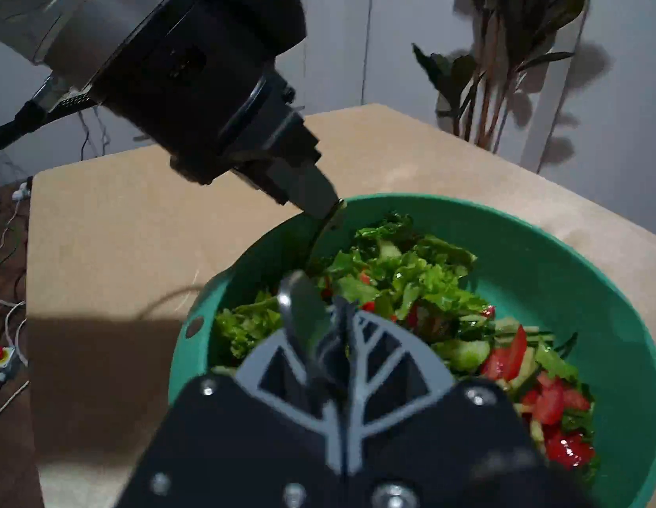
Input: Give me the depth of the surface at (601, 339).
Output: About 21.7 cm.
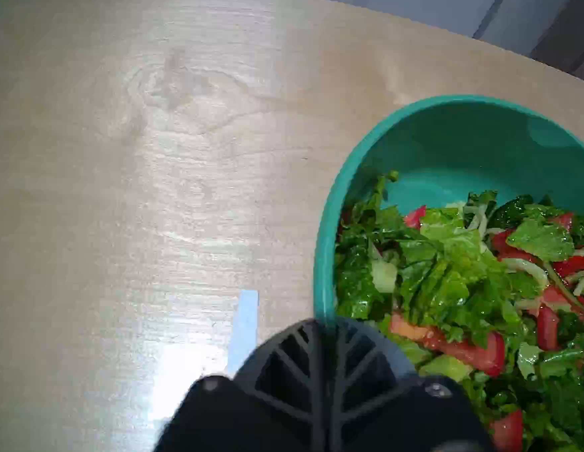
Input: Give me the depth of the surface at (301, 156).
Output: About 24.0 cm.
